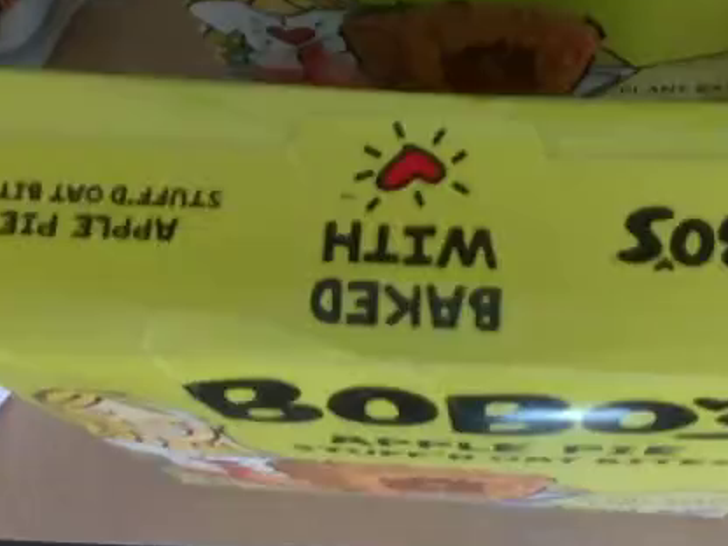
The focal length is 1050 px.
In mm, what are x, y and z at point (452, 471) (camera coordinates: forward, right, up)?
(228, 19, -43)

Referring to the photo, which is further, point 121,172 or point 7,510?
point 7,510

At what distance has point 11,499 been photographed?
316 mm

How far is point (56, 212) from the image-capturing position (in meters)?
0.168

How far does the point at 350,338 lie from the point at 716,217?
0.057 meters

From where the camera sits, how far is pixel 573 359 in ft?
0.500

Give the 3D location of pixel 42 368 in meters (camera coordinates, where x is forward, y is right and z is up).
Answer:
(0.170, -0.051, -0.015)

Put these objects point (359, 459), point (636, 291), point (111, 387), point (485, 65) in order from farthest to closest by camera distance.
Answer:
point (485, 65)
point (359, 459)
point (111, 387)
point (636, 291)

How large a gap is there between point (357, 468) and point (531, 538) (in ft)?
0.275

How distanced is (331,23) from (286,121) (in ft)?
0.348

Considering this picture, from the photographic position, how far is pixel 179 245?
164 mm

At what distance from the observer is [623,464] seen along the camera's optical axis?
20.7cm

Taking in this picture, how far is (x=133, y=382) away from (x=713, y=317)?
0.300 feet

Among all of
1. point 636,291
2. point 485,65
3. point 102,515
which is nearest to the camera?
point 636,291

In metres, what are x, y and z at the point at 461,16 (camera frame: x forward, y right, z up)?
(0.258, 0.024, 0.062)

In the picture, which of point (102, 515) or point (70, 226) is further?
point (102, 515)

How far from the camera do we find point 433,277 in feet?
0.517

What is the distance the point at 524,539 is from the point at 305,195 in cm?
16.5

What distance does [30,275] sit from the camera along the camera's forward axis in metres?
0.166

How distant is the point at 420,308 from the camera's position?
0.157 metres

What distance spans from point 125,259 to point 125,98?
0.089 feet

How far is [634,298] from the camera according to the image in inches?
6.02

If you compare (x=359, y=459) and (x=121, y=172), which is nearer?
(x=121, y=172)
